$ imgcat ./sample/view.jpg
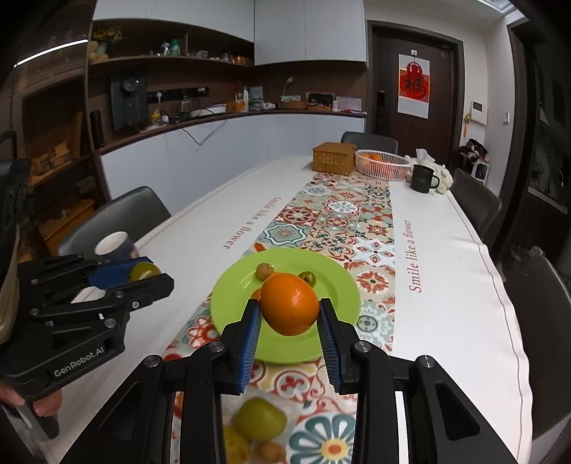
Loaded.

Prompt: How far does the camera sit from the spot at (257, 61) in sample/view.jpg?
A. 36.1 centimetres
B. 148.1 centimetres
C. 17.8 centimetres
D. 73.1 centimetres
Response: B

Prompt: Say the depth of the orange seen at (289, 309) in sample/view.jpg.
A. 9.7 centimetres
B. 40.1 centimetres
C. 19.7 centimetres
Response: A

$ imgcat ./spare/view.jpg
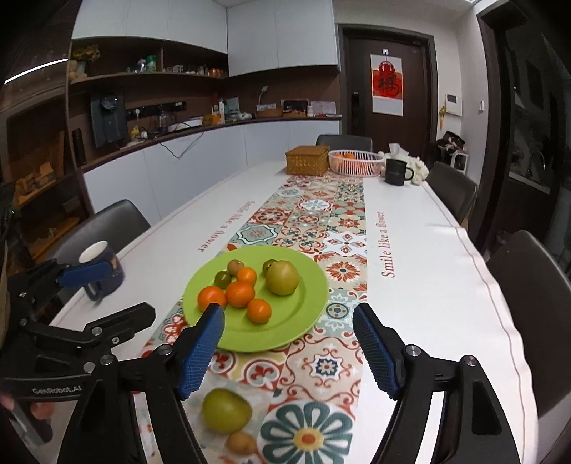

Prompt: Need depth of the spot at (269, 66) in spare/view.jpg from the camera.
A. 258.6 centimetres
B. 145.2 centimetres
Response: B

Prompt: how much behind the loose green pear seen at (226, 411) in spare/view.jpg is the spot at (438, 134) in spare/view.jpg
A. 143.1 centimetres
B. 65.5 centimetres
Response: A

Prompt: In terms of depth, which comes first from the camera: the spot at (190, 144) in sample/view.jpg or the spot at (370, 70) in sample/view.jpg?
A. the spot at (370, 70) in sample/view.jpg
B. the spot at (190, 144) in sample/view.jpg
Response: B

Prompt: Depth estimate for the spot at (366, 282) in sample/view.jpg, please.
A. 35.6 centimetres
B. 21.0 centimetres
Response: A

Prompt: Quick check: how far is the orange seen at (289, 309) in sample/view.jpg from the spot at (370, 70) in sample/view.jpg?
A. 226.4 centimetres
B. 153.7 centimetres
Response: A

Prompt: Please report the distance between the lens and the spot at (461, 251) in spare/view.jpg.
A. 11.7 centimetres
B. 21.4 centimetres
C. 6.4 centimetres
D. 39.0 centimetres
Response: D

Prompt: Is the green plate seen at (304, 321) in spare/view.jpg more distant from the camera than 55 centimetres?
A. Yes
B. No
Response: B

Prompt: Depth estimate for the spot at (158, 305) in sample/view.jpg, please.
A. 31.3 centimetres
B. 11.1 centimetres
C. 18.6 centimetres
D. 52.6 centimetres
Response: A

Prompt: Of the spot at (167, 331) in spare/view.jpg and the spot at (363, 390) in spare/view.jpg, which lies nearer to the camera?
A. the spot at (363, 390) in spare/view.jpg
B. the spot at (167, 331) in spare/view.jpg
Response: A

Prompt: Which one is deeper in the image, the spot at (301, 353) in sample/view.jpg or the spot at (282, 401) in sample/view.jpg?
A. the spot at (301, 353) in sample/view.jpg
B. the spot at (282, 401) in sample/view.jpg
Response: A

